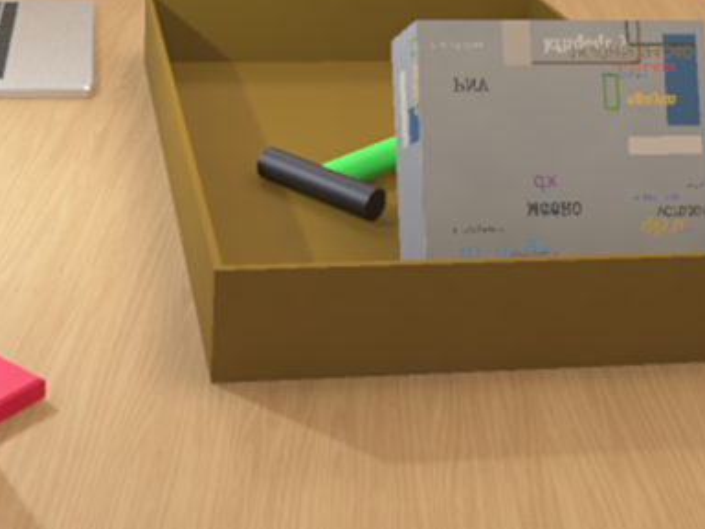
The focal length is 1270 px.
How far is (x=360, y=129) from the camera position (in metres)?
1.13

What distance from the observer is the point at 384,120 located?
3.788ft

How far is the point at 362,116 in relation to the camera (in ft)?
3.80

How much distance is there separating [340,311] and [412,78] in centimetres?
19.4

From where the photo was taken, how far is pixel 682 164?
0.88 m

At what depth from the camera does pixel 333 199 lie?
95.9 cm

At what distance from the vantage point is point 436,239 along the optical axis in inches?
32.88

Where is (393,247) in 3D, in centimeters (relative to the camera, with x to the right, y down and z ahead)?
(3.0, -1.3, 91.9)

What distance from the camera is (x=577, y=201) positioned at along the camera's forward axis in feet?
2.81

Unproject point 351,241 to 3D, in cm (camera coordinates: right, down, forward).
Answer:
(-0.1, -1.7, 92.2)

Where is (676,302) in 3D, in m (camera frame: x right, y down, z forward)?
(0.196, 0.023, 0.785)

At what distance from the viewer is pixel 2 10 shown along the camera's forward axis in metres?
1.36

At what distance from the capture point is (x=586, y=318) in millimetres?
777
